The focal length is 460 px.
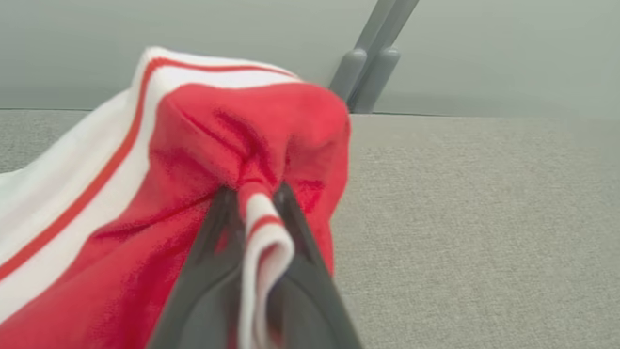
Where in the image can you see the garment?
(34, 298)

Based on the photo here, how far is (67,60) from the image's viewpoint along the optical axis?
622mm

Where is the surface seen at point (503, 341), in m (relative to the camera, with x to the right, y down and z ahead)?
(0.146, 0.128, 0.376)

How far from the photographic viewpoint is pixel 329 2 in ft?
2.200

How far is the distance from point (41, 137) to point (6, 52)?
1.065ft

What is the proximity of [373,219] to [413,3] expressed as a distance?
0.448 meters

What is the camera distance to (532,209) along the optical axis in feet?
1.576

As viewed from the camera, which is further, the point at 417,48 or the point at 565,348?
the point at 417,48

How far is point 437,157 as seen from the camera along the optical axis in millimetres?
491

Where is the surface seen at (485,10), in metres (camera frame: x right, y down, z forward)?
(0.279, -0.264, 0.781)

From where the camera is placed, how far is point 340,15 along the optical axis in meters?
0.697

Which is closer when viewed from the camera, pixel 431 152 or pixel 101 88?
pixel 431 152

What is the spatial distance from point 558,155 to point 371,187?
0.260 metres

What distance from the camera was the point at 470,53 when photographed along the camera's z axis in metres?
0.857

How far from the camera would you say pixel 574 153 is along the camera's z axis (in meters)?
0.574

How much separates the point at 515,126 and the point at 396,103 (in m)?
0.354

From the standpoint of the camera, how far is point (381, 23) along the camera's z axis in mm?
735

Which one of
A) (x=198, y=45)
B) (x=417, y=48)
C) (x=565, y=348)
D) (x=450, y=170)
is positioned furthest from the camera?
(x=417, y=48)
